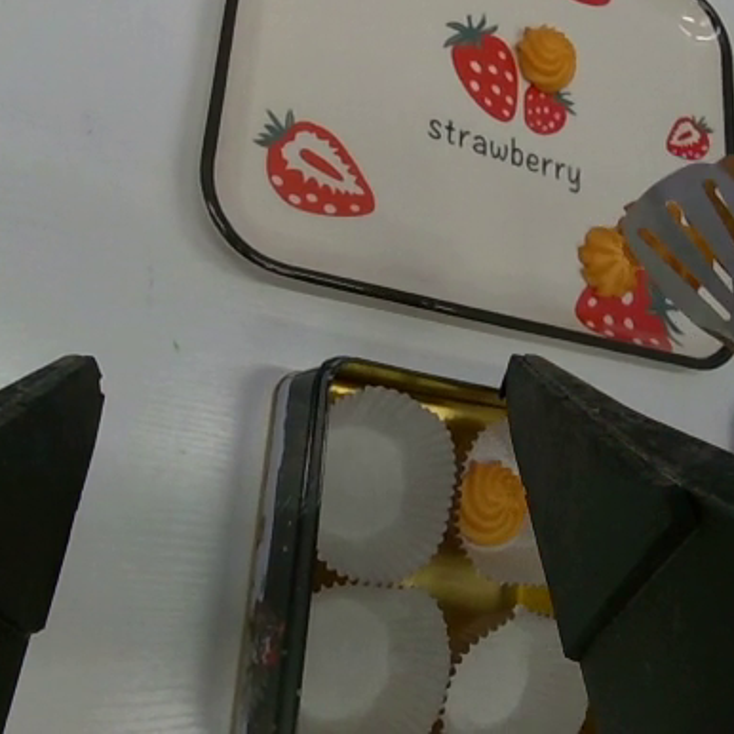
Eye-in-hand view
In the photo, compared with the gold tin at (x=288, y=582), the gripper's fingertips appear higher.
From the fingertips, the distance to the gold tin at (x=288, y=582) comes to 160 millimetres.
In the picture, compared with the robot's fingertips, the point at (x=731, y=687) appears lower.
